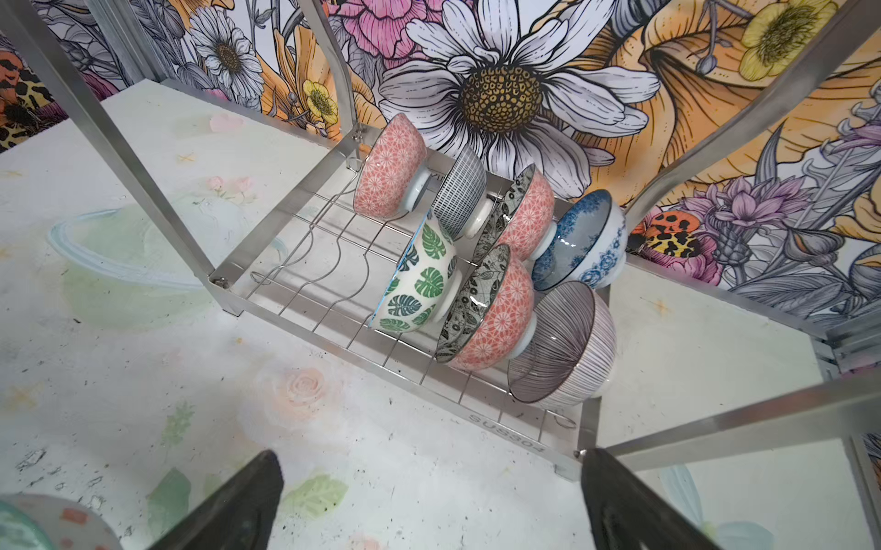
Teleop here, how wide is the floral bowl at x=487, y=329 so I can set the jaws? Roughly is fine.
3 inches
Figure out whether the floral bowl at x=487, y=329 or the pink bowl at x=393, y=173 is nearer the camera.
The floral bowl
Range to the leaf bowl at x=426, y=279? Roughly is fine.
10 inches
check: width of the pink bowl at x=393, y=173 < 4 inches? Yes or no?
Yes
